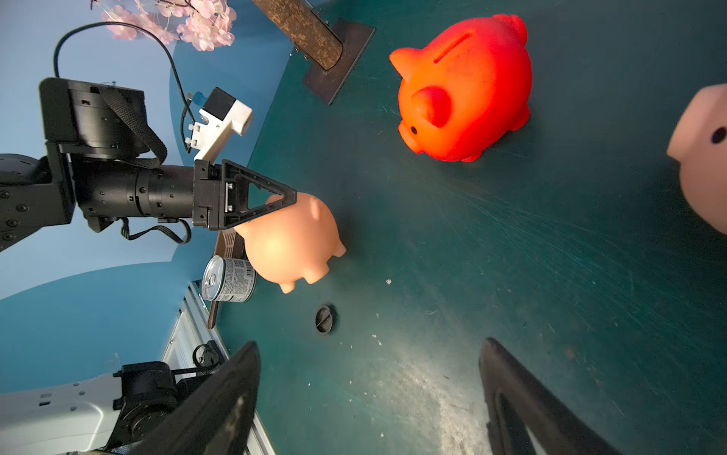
- With the gripper opened to 60 millimeters, will the pale pink piggy bank at (x=291, y=239) fit between the fingers? Answer in JSON.
- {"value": false}
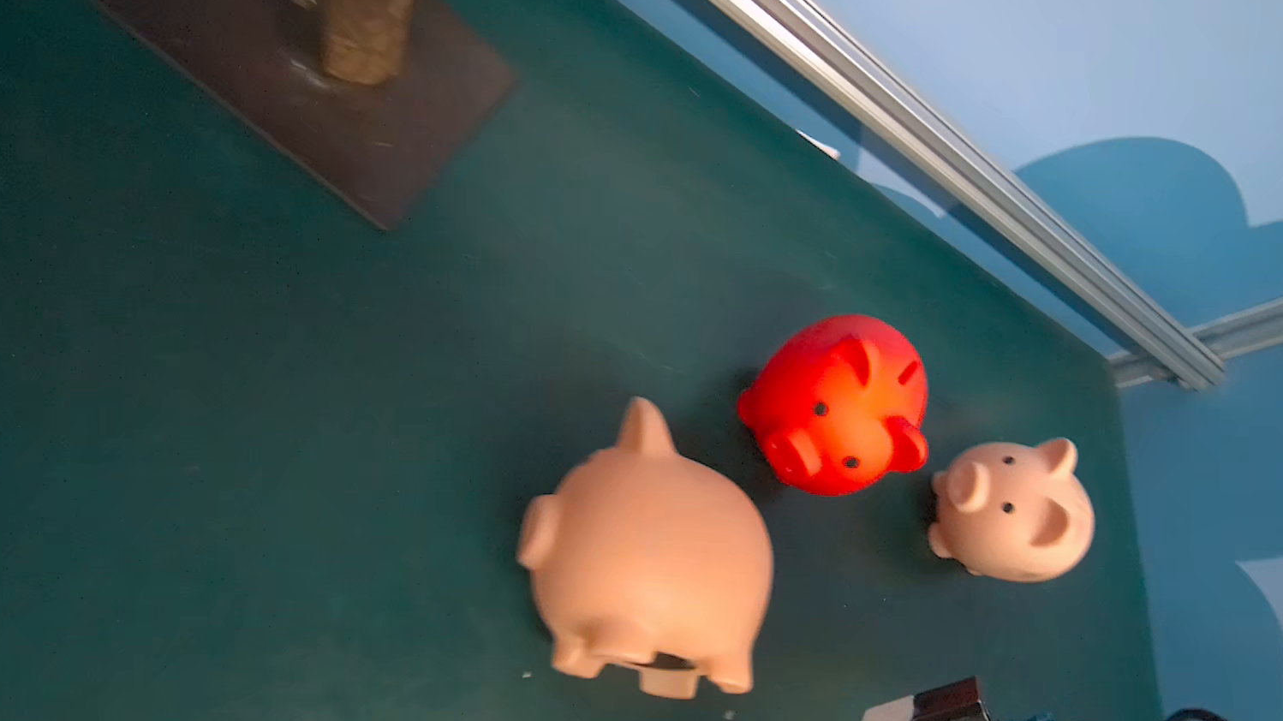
- With the gripper opened to 200 millimeters, will the red piggy bank at (x=830, y=409) fit between the fingers? Answer in JSON.
- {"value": true}
